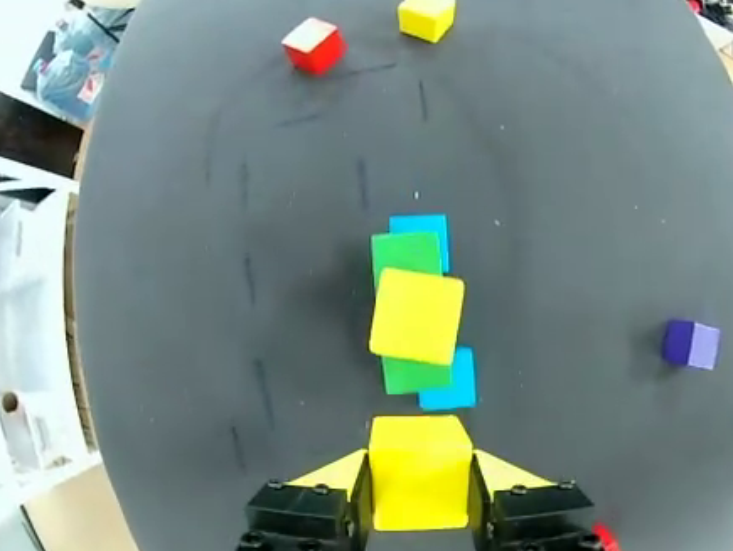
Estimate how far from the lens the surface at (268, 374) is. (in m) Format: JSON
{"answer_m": 0.223}
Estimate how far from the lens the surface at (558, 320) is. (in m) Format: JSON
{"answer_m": 0.196}
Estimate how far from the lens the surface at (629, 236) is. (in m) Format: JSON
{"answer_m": 0.192}
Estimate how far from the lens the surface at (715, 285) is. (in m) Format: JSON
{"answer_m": 0.174}
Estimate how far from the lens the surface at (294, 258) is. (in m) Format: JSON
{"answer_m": 0.227}
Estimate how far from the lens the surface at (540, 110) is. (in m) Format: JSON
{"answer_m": 0.209}
